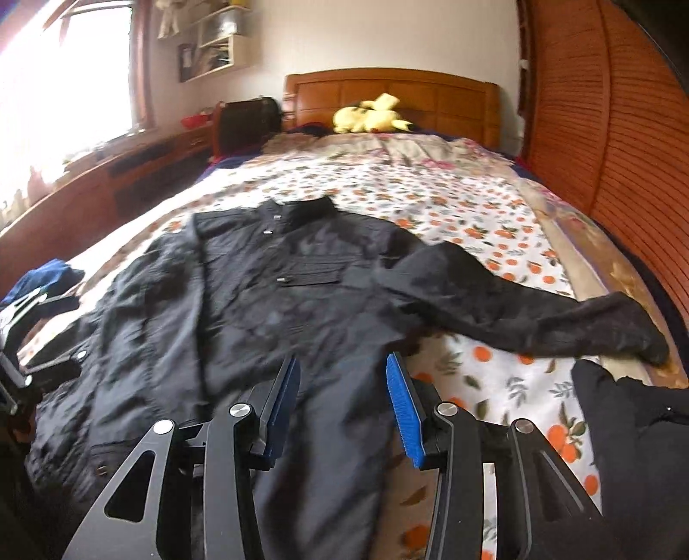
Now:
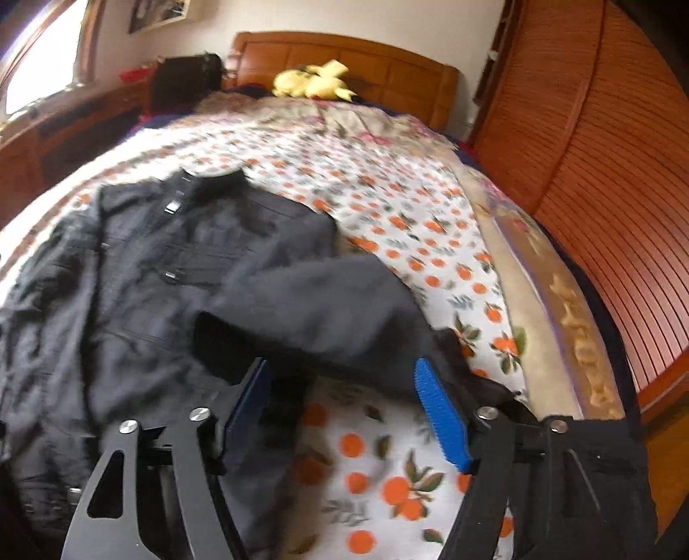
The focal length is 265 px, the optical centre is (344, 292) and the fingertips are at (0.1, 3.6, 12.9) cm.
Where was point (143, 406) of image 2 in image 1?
[264, 376]
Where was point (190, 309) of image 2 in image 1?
[305, 303]
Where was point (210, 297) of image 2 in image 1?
[323, 294]
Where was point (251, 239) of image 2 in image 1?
[351, 249]
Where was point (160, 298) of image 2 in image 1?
[273, 297]
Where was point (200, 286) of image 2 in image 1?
[312, 286]
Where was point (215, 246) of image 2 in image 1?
[320, 256]
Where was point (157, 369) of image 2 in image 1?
[277, 349]
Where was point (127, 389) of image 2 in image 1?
[246, 363]
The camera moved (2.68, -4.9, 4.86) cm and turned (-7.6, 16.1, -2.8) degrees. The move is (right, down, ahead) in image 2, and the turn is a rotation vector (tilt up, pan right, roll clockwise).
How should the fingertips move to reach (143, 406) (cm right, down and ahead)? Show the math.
In image 1: (264, 376)
Lens distortion: too large to triangulate
Depth by eye ~ 15.2 cm
Right of the camera ~ -16.2 cm
Down from the camera ~ 9.2 cm
Offset = (right, down, depth) - fingertips = (-16.2, 9.2, 15.2) - (0.1, 3.6, 12.9) = (-16.3, 5.6, 2.3) cm
If I closed now, would that point be between the fingertips? no
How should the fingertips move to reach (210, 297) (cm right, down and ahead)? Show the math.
In image 1: (323, 294)
Lens distortion: small
With the camera's turn undone = (323, 294) rotated by (7.6, -16.1, 2.8) degrees = (244, 254)
Disparity in y = 254 - 297 = -43 px
Pixels from centre = 254 - 292 = -38 px
Depth = (focal length * move down - pixels from centre * move ahead) / disparity = (265 * (-4.9) - (-38) * 4.86) / (-43) = (-1298.5 - (-184.68)) / (-43) = -1113.82 / (-43) = 25.9 cm
Right of the camera ~ -14.4 cm
Down from the camera ~ 0.5 cm
Offset = (right, down, depth) - fingertips = (-14.4, 0.5, 25.9) - (0.1, 3.6, 12.9) = (-14.5, -3.1, 13.0) cm
If I closed now, would that point be between the fingertips? no
